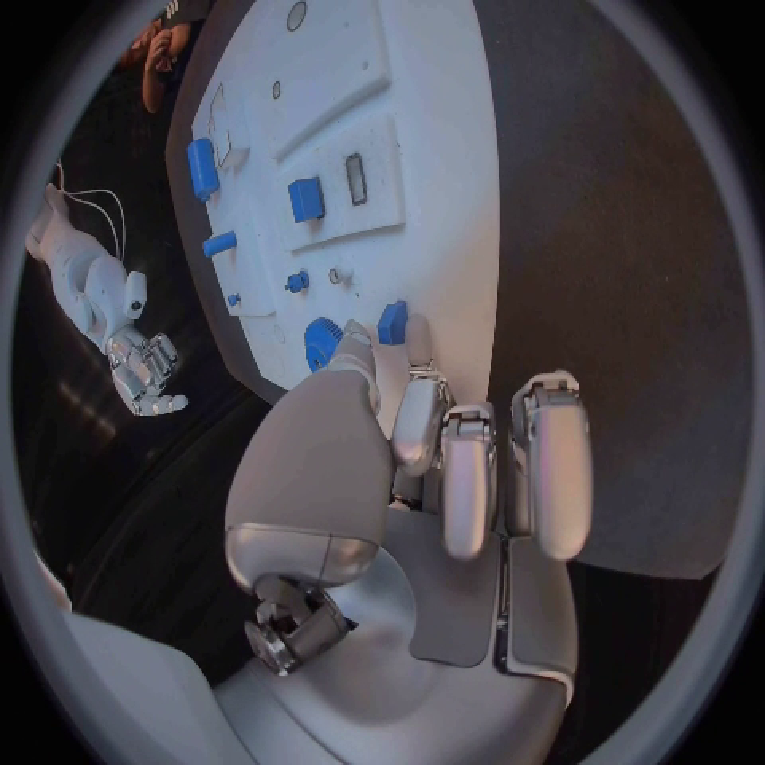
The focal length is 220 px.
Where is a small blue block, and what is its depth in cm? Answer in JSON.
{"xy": [306, 198], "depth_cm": 11.5}
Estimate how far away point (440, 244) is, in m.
0.111
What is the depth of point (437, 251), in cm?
11.4
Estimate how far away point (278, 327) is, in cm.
23.7
